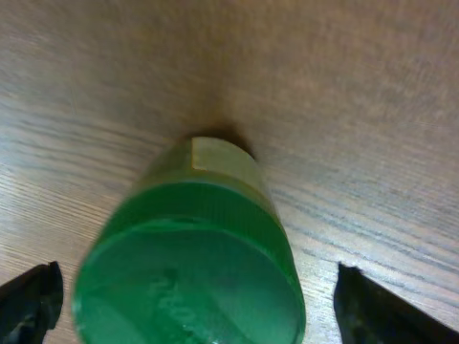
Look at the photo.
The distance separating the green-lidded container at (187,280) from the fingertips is 18 mm.
